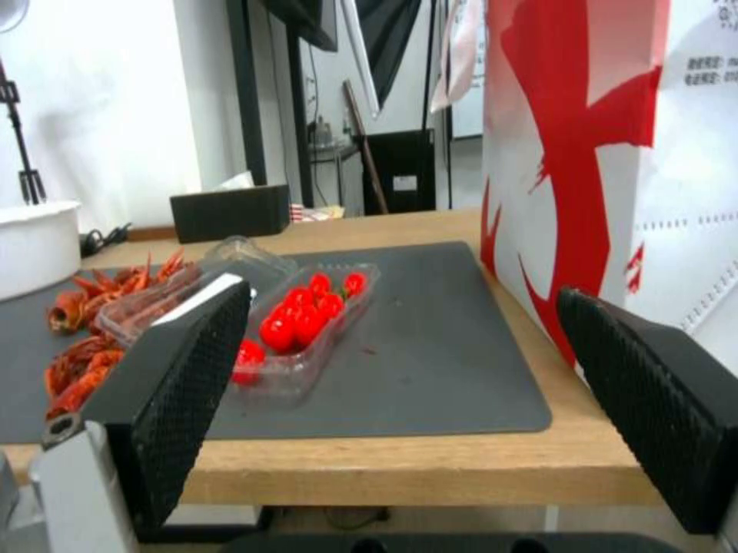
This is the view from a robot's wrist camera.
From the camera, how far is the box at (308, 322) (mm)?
357 millimeters.

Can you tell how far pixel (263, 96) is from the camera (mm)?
1172 millimeters.

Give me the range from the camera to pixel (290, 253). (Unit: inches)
26.8 inches.

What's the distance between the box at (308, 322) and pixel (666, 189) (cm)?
28.7 centimeters.

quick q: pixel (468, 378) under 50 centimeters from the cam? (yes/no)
Yes.

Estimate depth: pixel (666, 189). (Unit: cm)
23.5 centimeters.

